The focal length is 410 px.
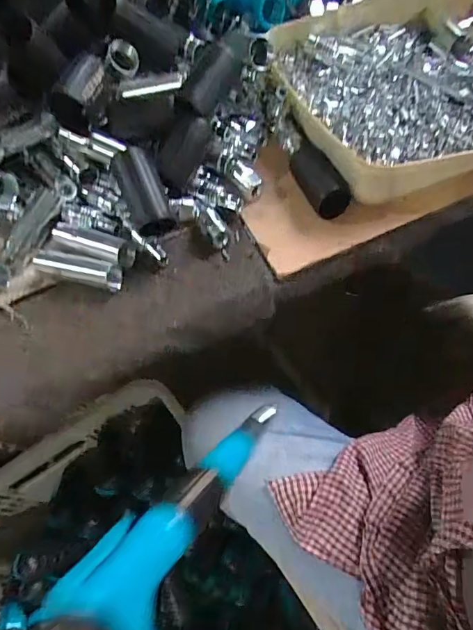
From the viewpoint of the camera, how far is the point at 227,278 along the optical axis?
386mm

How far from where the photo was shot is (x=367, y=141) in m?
0.366

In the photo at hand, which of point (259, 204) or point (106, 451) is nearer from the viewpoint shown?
point (259, 204)

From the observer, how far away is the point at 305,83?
1.485ft

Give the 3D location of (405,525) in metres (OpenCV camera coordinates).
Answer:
(0.162, 0.202, 0.345)

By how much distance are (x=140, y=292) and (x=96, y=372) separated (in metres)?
0.079

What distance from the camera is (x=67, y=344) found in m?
0.373

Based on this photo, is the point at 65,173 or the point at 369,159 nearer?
the point at 369,159

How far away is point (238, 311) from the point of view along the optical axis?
37.4cm

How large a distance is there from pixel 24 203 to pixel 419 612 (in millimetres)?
514

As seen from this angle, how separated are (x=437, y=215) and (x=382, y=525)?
11.94 inches

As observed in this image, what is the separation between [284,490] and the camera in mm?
389

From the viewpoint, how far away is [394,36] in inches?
19.21

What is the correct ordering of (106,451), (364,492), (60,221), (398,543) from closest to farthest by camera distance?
(398,543) < (364,492) < (60,221) < (106,451)

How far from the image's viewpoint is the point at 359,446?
1.354 ft

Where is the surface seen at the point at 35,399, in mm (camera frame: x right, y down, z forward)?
(-159, 73, 354)

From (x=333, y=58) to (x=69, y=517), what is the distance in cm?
63.1

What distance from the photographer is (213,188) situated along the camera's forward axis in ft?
1.370

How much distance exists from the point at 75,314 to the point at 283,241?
0.192 metres

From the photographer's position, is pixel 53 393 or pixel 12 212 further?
pixel 12 212

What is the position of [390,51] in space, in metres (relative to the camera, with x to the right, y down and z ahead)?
(0.169, -0.273, 0.471)

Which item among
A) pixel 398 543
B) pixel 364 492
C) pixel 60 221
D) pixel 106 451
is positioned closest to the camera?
pixel 398 543
